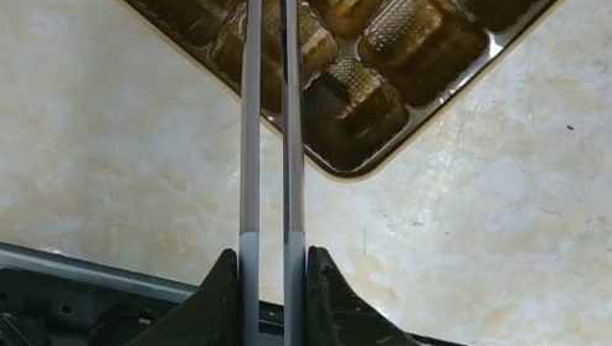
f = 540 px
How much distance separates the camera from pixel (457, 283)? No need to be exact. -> about 0.34 m
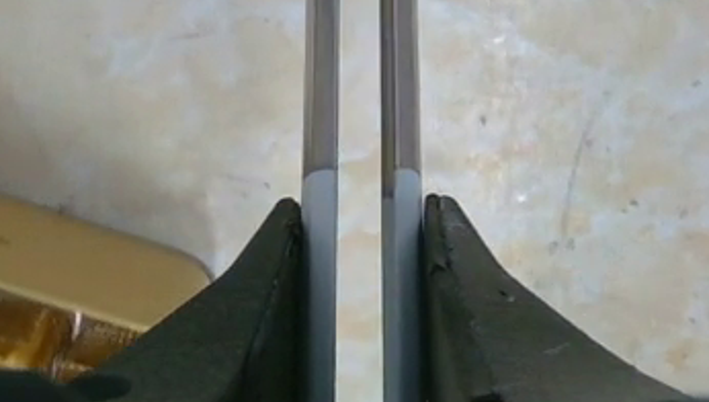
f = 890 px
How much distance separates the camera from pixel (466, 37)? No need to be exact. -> about 0.30 m
